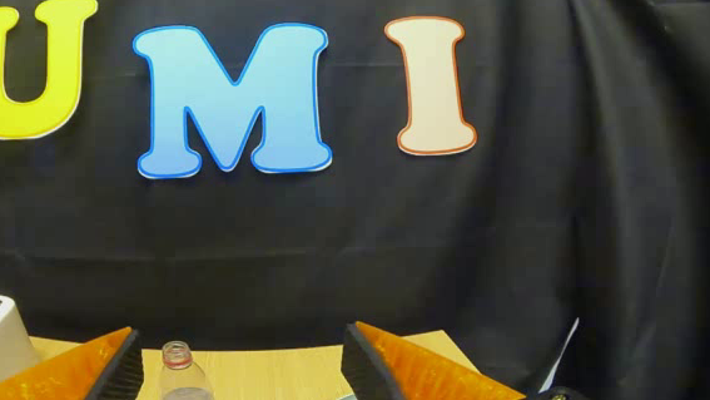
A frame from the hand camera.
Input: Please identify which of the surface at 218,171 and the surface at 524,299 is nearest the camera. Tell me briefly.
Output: The surface at 218,171, it seems.
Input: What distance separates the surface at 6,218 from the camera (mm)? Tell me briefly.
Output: 529 mm or so.
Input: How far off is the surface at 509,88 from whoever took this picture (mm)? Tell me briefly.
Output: Looks like 809 mm.
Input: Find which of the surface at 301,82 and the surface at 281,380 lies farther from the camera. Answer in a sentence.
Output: The surface at 301,82 is further away.
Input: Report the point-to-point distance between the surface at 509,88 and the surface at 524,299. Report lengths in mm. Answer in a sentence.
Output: I get 518 mm.
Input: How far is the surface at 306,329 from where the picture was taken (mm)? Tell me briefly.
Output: Roughly 748 mm from the viewpoint.
